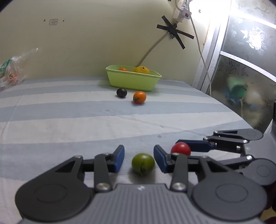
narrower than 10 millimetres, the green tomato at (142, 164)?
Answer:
No
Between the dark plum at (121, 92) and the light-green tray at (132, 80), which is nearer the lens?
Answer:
The dark plum is in front.
